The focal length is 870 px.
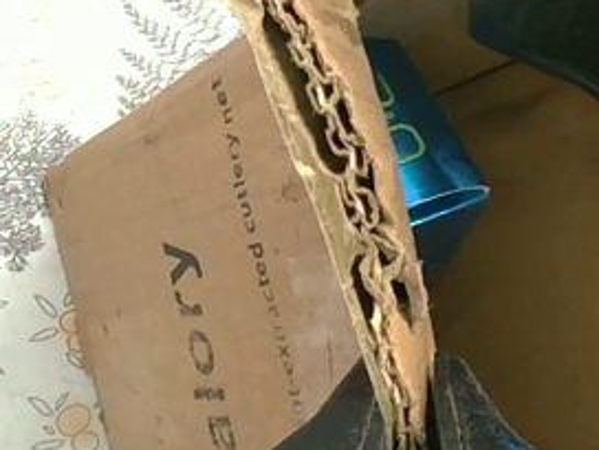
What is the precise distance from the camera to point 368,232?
123 millimetres

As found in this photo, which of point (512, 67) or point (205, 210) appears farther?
point (512, 67)

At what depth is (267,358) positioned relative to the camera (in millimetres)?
202

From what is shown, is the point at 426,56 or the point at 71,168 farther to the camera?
the point at 71,168

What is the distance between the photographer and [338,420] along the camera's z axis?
0.356 feet

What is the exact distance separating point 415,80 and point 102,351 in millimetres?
167

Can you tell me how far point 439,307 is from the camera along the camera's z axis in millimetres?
304

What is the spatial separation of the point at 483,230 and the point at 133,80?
0.17 meters

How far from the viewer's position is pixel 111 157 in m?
0.27

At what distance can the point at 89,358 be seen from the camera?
1.088 ft

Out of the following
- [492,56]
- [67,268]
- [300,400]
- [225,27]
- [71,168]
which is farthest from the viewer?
[225,27]

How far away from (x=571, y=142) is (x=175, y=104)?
0.11 meters

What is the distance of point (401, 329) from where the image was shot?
11.8 centimetres

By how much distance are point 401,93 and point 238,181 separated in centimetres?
4.2

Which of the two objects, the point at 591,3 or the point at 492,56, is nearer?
the point at 591,3

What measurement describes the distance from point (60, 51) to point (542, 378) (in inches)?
8.76

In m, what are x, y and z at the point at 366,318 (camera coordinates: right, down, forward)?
(0.009, 0.013, 0.117)

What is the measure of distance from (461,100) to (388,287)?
169mm

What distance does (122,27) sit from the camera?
369mm

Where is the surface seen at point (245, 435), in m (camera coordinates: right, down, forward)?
(-0.013, 0.054, 0.222)

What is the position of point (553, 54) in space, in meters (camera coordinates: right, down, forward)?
(0.052, -0.035, 0.173)

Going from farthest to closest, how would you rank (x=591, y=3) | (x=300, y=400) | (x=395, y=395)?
(x=300, y=400) > (x=591, y=3) > (x=395, y=395)

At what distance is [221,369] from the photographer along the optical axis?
227 millimetres
